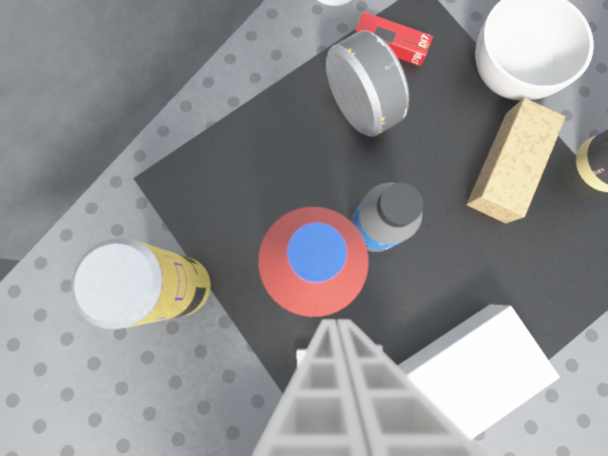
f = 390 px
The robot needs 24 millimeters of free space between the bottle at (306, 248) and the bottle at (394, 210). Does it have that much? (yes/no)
no

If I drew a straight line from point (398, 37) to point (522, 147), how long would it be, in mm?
157

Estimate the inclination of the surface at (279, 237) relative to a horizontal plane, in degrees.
57

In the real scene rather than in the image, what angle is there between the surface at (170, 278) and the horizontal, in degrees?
90

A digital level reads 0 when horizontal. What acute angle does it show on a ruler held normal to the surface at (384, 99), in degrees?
46

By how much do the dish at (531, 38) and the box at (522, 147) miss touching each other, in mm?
5

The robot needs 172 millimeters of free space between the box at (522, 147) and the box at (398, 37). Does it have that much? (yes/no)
no

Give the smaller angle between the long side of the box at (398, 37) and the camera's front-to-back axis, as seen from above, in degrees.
73

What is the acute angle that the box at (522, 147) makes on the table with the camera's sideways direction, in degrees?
64

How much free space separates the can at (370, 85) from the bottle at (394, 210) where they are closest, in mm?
53

